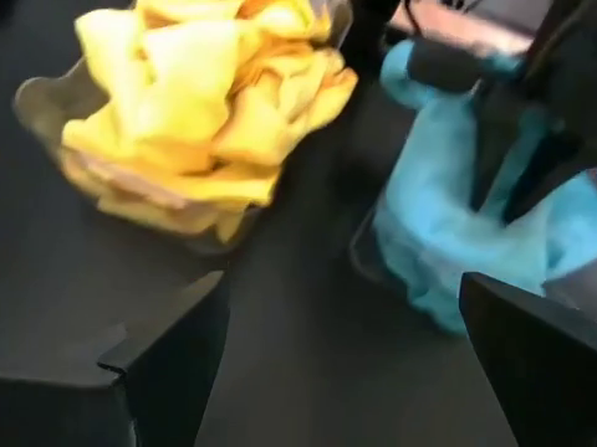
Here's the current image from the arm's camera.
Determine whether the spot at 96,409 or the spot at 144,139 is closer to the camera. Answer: the spot at 96,409
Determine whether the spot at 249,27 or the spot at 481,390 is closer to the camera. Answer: the spot at 249,27
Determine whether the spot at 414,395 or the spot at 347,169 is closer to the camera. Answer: the spot at 414,395
